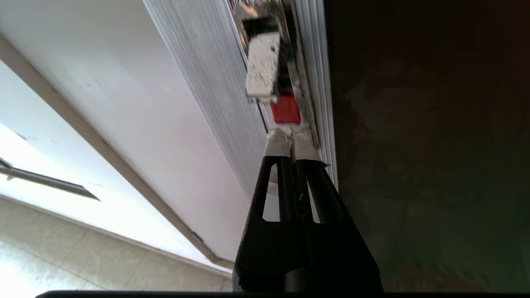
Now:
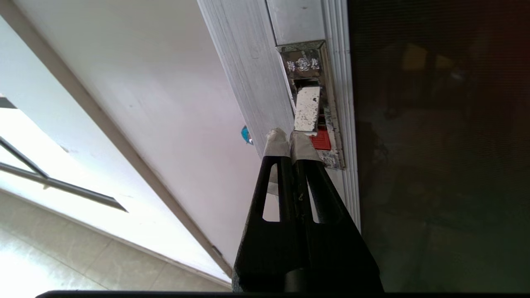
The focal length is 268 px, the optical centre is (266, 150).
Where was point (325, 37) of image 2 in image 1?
out of view
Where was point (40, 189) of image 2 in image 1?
[4, 180]
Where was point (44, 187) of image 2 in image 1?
[9, 178]
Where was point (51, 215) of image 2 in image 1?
[20, 206]
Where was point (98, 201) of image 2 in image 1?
[68, 190]
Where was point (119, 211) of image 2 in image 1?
[91, 200]
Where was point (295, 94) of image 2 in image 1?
[246, 43]
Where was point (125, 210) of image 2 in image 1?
[97, 199]
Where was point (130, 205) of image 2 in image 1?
[102, 194]
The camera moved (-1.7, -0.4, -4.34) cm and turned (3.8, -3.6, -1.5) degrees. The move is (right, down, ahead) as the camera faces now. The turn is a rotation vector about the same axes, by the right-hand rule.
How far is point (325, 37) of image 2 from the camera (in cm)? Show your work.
Match in image 1: out of view, so can't triangulate
Depth ≈ 13.4 cm
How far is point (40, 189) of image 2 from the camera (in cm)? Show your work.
Match in image 1: (4, 180)
Lens distortion: small
Without the rotation = (4, 180) rotated by (-3.8, 3.6, 1.5) degrees = (32, 190)
Parallax in x = 32 - 40 = -8 px, too small to triangulate
Depth ≈ 201.5 cm
